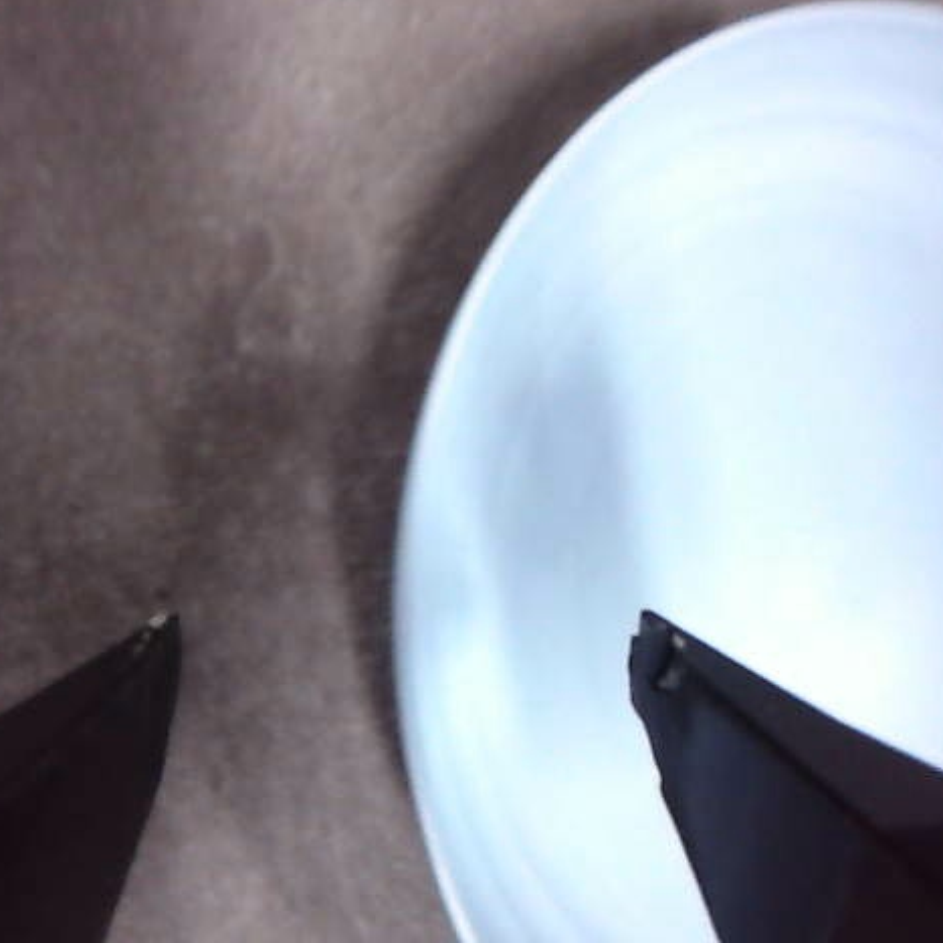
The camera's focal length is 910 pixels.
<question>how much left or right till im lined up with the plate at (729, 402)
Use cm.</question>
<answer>5.8 centimeters right</answer>
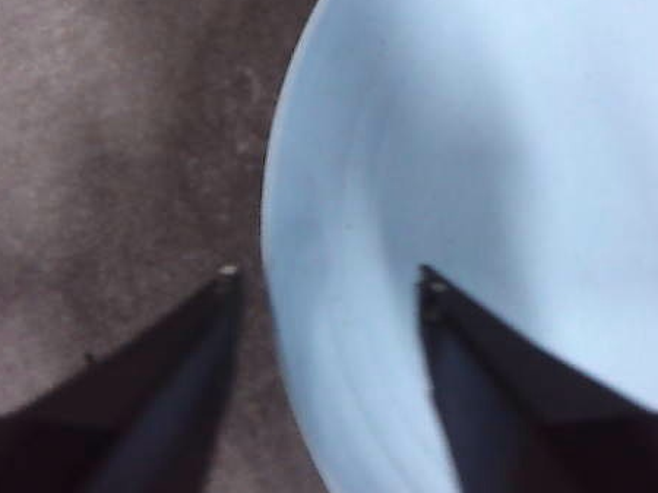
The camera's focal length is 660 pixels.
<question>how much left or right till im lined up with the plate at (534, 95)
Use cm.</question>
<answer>5.0 centimeters right</answer>
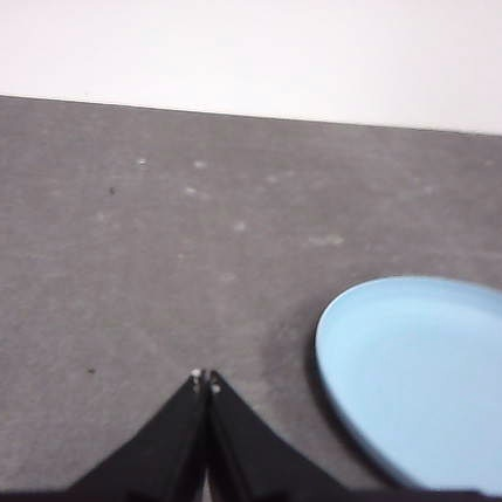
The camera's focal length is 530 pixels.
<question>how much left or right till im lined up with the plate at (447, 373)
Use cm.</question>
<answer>15.0 centimeters right</answer>
